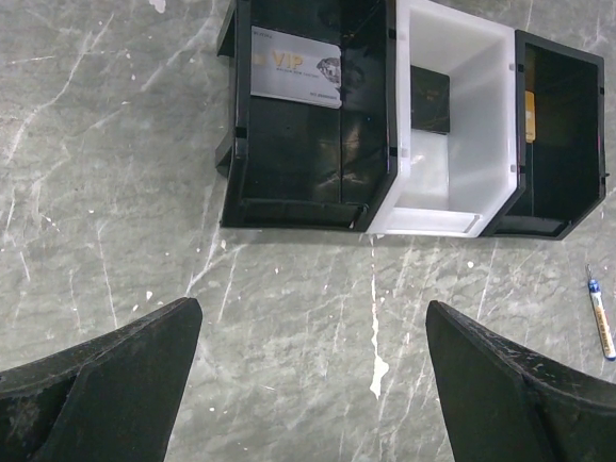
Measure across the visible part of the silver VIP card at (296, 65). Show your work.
Physical size ≈ 5.4 cm
Edge pixels: (291, 99), (301, 38)
Apparent size = sqrt((301 - 291)^2 + (99 - 38)^2) = 62 px
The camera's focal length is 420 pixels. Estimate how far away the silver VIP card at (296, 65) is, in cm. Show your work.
Depth = focal length * physical size / apparent size = 420 * 5.4 / 62 = 36.6 cm
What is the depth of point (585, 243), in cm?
51.0
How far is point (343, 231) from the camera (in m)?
0.34
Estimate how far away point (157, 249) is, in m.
0.31
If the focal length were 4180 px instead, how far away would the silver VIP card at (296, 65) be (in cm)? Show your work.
Depth = focal length * physical size / apparent size = 4180 * 5.4 / 62 = 364.1 cm
